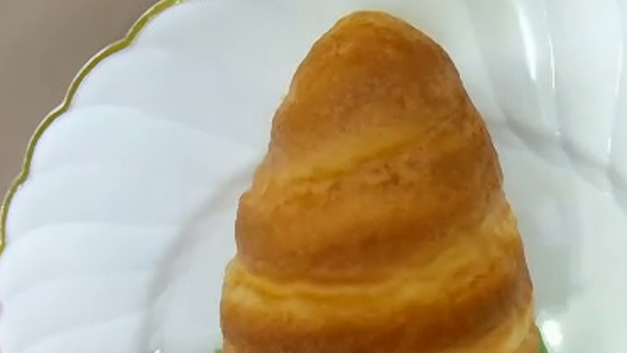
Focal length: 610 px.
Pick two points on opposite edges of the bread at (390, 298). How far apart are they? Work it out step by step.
Physical size ≈ 5.6 cm
Opposite edges: (222, 292), (532, 304)
Size in the image = √((532 − 222)² + (304 − 292)²) = 310 px
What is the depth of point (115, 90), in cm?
11.7
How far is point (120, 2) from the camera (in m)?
0.125
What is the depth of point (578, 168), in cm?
12.1
